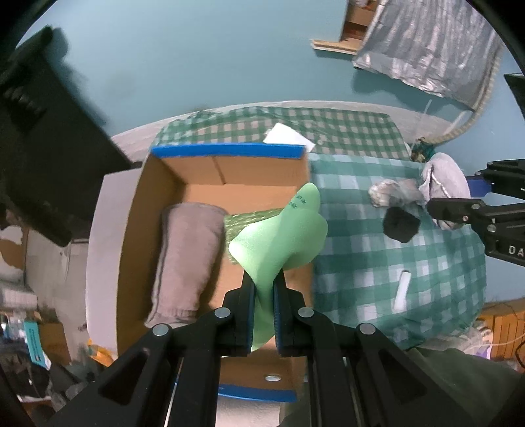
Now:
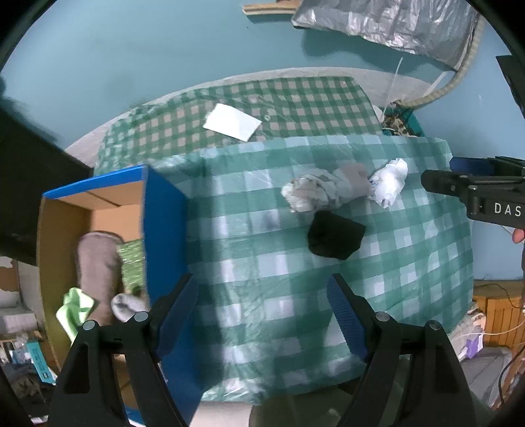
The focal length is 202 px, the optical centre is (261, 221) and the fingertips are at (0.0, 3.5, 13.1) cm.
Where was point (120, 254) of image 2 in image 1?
[225, 224]
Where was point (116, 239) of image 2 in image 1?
[221, 211]
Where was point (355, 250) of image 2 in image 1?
[411, 238]
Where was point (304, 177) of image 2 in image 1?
[384, 182]
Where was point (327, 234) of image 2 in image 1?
[399, 222]
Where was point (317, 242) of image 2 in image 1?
[392, 227]
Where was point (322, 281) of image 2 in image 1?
[391, 259]
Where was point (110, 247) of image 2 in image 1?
[215, 217]
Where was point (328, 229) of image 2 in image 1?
[399, 219]
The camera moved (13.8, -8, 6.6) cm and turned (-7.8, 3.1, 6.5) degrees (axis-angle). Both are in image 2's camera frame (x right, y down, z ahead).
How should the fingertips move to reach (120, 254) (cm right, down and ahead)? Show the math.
Same point in image 1: (225, 224)
Lens distortion: too large to triangulate
Depth by eye: about 24.5 cm
Right of the camera: about -21.2 cm
Down from the camera: about 5.0 cm
Offset = (right, down, depth) - fingertips = (-21.2, 5.0, 24.5) - (0.0, 3.5, 13.1) = (-21.2, 1.5, 11.4) cm
Between the fingers? no
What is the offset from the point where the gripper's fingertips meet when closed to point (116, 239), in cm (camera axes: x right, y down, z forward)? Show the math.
Same point in image 1: (221, 211)
Lens distortion: too large to triangulate
Depth by eye: about 25.3 cm
Right of the camera: about -22.4 cm
Down from the camera: about 2.9 cm
Offset = (right, down, depth) - fingertips = (-22.4, 2.9, 25.3) - (0.0, 3.5, 13.1) = (-22.4, -0.6, 12.2) cm
Between the fingers? no
